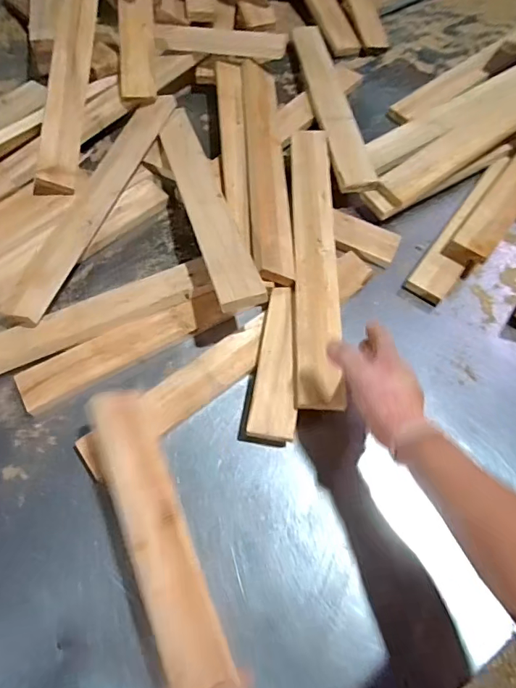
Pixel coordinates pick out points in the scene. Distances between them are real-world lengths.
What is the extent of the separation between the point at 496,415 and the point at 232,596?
0.421 m

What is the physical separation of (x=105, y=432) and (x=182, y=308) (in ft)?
0.733

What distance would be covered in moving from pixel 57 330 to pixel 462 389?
22.66 inches

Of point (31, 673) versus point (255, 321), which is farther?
point (255, 321)

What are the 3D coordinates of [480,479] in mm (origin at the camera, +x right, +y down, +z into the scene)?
(188, 115, 382)

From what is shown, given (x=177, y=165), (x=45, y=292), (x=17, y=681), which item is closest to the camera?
(x=17, y=681)

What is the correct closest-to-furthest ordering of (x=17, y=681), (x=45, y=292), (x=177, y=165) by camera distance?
(x=17, y=681) → (x=45, y=292) → (x=177, y=165)

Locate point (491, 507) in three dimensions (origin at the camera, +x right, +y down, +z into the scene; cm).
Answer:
(19.1, 13.3, 37.0)

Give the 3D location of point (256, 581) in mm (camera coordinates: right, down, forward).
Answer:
(-2, 276, 524)

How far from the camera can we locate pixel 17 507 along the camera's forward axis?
556 millimetres

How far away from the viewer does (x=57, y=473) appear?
573 mm

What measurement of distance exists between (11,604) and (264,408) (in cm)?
36.3

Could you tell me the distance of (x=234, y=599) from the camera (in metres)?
0.513

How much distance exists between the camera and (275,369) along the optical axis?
0.604m

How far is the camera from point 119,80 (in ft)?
2.709

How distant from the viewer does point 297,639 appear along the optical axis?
50.3 cm

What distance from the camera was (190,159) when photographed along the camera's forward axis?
75.5cm

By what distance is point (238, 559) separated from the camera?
0.533m

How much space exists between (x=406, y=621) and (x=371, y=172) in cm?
65.5

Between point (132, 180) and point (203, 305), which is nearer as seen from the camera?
point (203, 305)

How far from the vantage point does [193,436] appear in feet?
1.955

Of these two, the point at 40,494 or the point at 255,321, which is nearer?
the point at 40,494

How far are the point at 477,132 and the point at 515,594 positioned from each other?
2.334 feet
